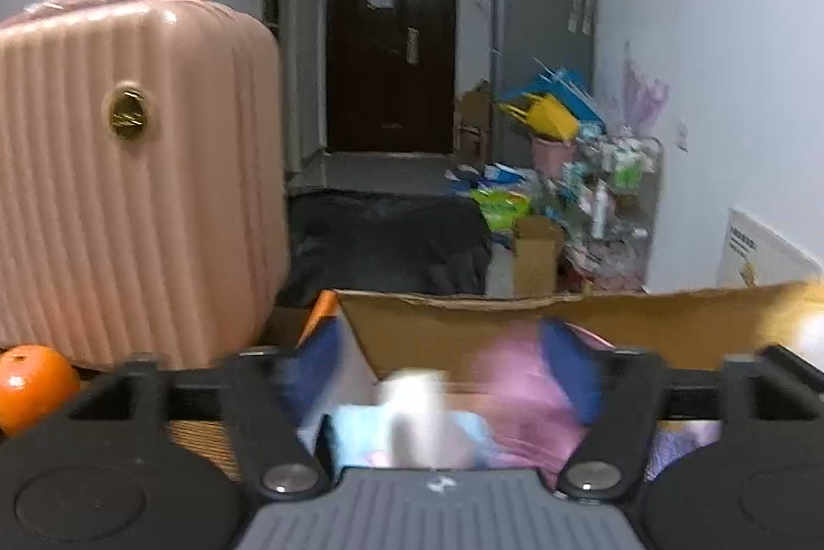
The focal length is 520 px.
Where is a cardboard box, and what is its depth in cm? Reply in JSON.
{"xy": [537, 238], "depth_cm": 203.0}
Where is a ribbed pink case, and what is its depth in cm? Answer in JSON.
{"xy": [82, 241], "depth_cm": 24.6}
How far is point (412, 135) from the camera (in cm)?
468.9
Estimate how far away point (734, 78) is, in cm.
126.7
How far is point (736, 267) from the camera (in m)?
1.212
